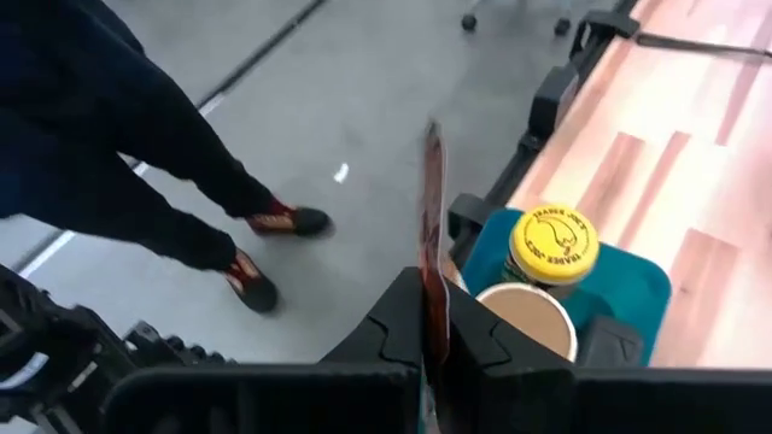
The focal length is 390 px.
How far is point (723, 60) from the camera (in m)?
0.417
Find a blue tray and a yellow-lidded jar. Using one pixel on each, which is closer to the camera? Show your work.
Blue tray: at (623, 291), depth ≈ 27.7 cm
Yellow-lidded jar: at (553, 240), depth ≈ 23.4 cm
Compare the depths: 23.4 < 27.7
Answer: yellow-lidded jar
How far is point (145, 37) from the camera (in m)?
2.093
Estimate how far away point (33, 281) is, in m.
1.407
